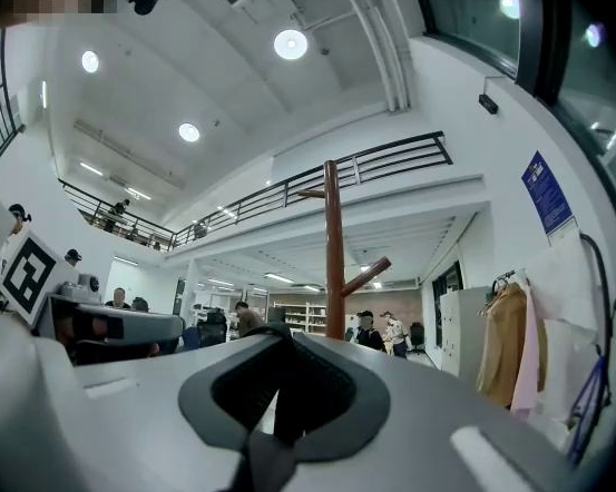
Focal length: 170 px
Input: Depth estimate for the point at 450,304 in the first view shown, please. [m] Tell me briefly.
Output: The point at 450,304 in the first view shown sits about 1.79 m away.
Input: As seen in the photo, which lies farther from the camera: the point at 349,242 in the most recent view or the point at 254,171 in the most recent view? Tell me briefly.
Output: I think the point at 254,171 in the most recent view.
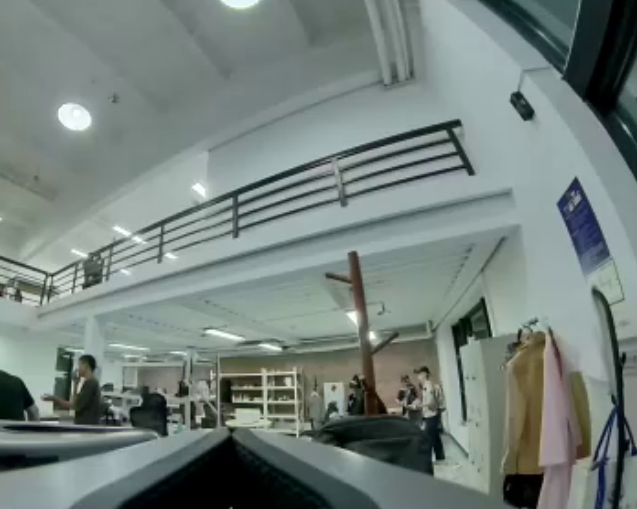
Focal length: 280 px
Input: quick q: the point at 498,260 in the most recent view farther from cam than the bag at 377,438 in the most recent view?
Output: Yes.
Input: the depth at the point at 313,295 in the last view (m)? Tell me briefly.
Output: Roughly 3.95 m.
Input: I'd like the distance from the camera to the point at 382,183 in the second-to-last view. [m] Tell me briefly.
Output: Approximately 1.82 m.
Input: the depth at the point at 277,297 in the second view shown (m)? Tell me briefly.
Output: Roughly 3.88 m.
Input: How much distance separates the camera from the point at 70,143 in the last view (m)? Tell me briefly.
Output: Estimated at 3.72 m.
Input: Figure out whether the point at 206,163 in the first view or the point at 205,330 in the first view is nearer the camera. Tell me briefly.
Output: The closer one is the point at 205,330 in the first view.
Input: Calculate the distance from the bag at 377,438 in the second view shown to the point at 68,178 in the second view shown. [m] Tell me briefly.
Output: About 6.83 m.
